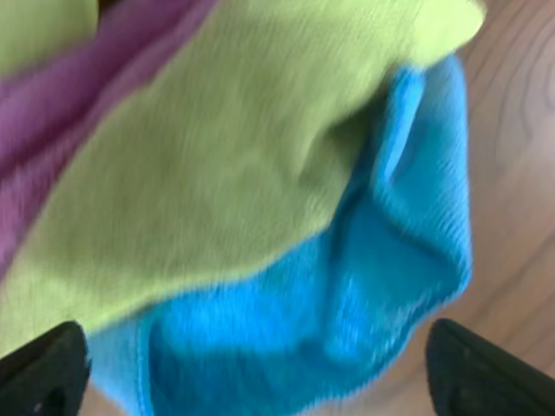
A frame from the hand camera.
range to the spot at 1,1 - 6 in
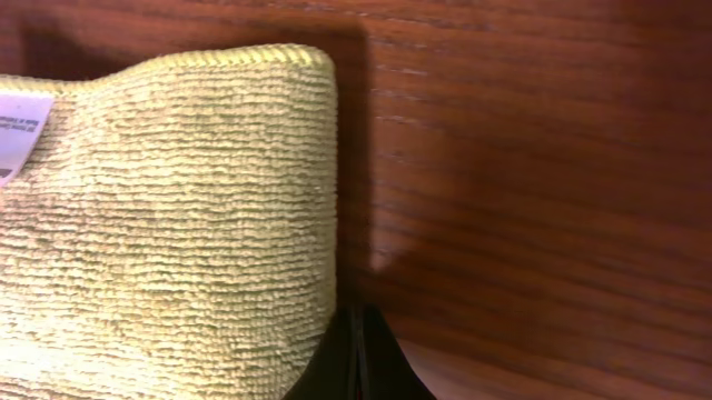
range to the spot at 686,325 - 3 in
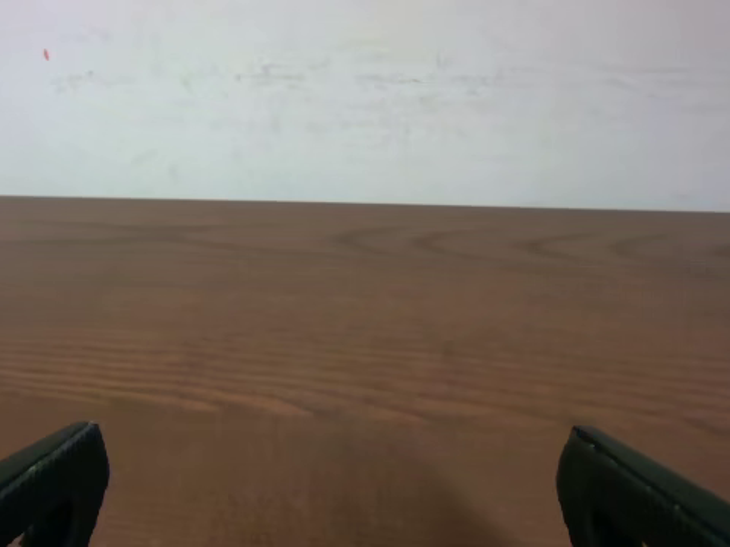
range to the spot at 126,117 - 24 in
